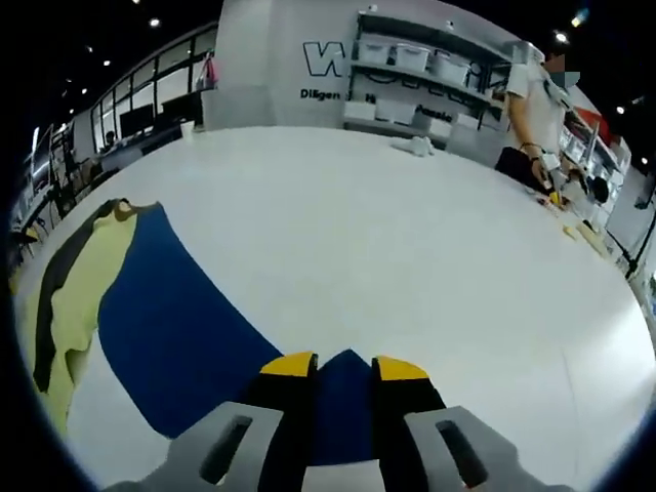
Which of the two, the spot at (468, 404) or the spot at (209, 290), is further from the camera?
spot at (209, 290)
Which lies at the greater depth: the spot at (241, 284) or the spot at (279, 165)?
spot at (279, 165)
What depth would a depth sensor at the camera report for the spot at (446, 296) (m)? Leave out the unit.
0.184
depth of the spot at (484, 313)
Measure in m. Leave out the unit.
0.171
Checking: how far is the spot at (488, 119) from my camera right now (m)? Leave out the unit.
1.695
